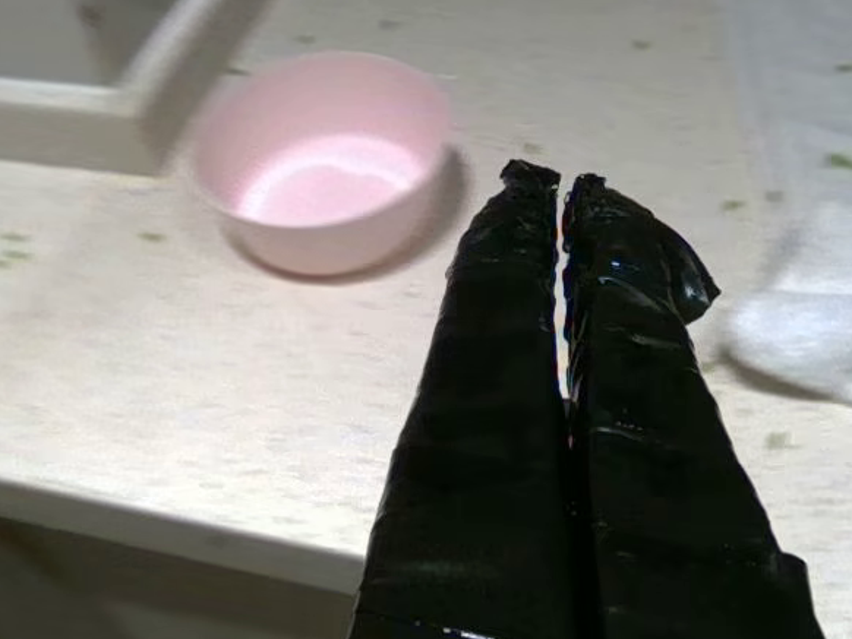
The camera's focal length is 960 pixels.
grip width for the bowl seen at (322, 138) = 11.4 cm
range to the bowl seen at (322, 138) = 48.3 cm
